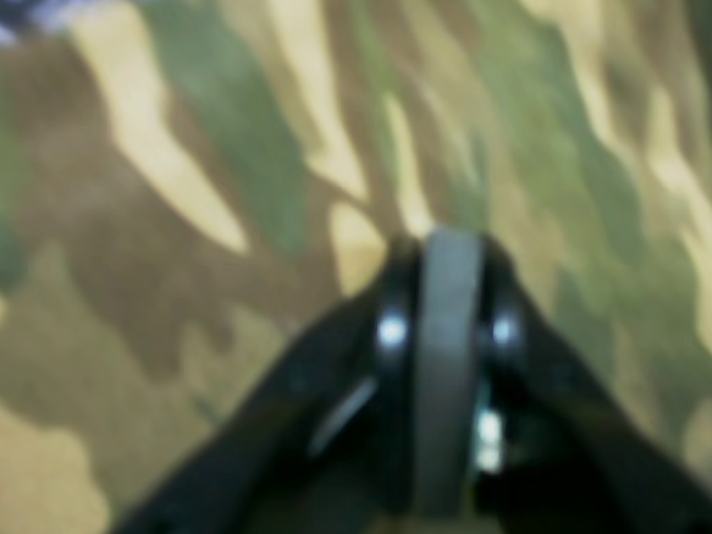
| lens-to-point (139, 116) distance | 13.0 cm. |
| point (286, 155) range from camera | 13.7 cm. |
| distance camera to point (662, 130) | 14.7 cm. |
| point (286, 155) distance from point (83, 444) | 6.7 cm. |
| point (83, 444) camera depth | 12.7 cm. |
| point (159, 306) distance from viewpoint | 13.1 cm. |
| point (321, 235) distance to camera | 13.9 cm. |
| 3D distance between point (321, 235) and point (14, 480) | 7.2 cm. |
